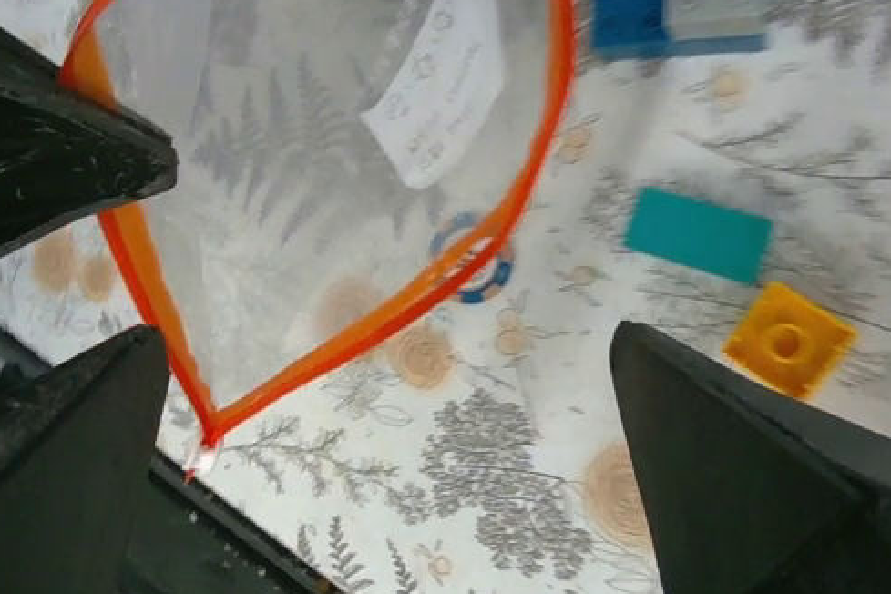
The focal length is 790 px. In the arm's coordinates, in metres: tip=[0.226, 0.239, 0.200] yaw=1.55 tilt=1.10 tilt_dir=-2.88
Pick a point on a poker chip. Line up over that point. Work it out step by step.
Poker chip: at (483, 286)
Where the gripper would land: (621, 353)
Gap right in the image ≈ -0.058 m
Gap up in the image ≈ 0.029 m
Image right, in the arm's axes = (cos(yaw), sin(yaw)) = (cos(1.55), sin(1.55)) = (0.021, 1.000)
Image up, in the arm's axes = (-sin(yaw), cos(yaw)) = (-1.000, 0.021)
Move = gap right × image right + gap up × image up = -0.058 × (0.021, 1.000) + 0.029 × (-1.000, 0.021) = (-0.030, -0.057) m
Target = tip + move = (0.226, 0.239) + (-0.030, -0.057) = (0.196, 0.182) m
Length of the move = √((-0.030)² + (-0.057)²) = 0.064 m
Lined up before the move (within 0.02 m)? 0.064 ≥ 0.02, so no
